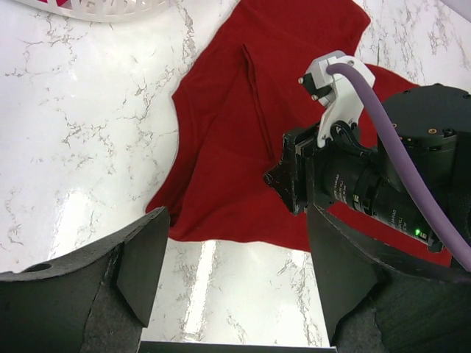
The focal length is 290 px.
> Would the gripper still be short of the cloth at pixel (241, 97) after advancing 0.16 m in the direction it points?
yes
